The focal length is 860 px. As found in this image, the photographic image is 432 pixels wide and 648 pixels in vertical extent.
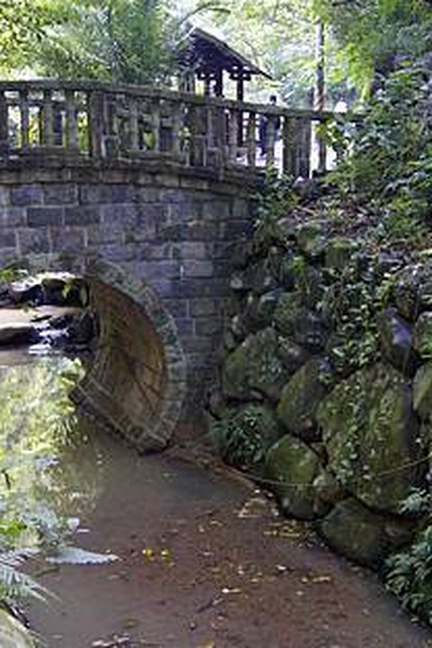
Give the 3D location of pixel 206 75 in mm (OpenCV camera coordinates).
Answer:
(-106, -3552, 13158)

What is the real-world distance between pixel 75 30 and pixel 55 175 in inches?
126

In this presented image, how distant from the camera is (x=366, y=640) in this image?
5.65 meters

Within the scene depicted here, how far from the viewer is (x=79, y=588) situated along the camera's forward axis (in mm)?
6567

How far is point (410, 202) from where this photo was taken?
762 cm

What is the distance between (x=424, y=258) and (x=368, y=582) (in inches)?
103

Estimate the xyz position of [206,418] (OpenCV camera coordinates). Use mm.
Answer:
(-107, 1074, 9791)

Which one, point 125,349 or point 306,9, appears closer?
point 125,349

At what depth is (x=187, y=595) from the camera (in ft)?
20.9

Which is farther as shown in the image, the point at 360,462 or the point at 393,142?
the point at 393,142

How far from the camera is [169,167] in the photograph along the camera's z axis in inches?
375

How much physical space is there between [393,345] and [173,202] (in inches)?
147

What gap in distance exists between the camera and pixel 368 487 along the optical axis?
662 cm

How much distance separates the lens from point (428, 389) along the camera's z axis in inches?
245

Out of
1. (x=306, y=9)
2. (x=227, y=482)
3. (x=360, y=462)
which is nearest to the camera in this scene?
(x=360, y=462)

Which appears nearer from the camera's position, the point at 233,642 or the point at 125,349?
the point at 233,642

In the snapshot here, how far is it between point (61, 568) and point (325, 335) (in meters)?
3.13

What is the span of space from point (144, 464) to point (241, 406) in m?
1.30

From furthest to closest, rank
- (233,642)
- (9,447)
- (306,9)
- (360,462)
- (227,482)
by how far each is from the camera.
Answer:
(306,9) > (9,447) > (227,482) > (360,462) > (233,642)

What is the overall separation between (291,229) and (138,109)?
2065mm

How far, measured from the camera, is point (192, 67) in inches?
497

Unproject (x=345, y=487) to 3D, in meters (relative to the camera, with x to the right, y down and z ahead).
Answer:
(1.06, 1.33, 6.94)

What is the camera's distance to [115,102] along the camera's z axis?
30.8ft
